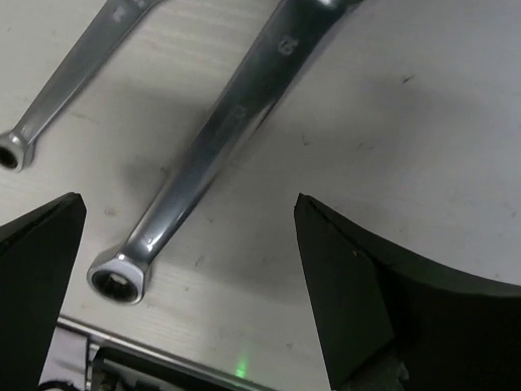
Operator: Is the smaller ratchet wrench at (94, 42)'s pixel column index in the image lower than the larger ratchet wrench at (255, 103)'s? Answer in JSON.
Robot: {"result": "yes"}
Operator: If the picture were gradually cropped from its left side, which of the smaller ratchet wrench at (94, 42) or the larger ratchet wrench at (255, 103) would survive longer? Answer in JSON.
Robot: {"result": "the larger ratchet wrench"}
